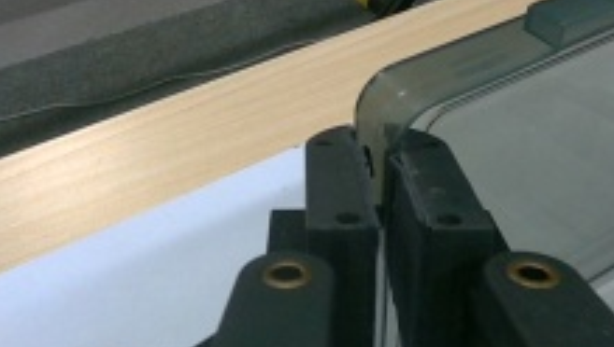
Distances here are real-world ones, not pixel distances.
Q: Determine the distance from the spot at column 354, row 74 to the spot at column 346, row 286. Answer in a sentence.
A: Measured in 3D, the distance from the spot at column 354, row 74 to the spot at column 346, row 286 is 32.5 cm.
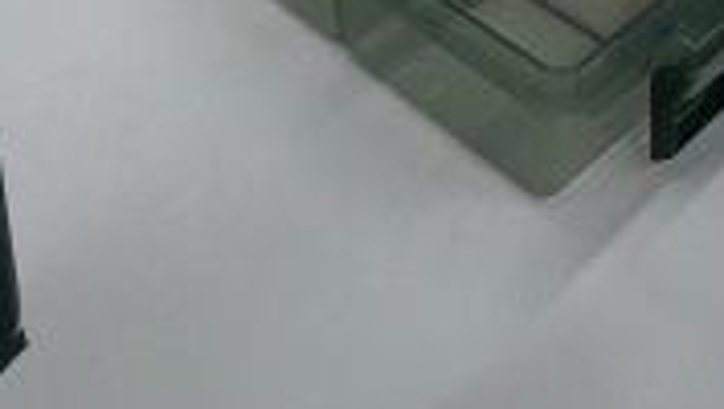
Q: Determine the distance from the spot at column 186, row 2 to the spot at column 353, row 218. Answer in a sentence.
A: Measured in 3D, the distance from the spot at column 186, row 2 to the spot at column 353, row 218 is 8.4 cm.
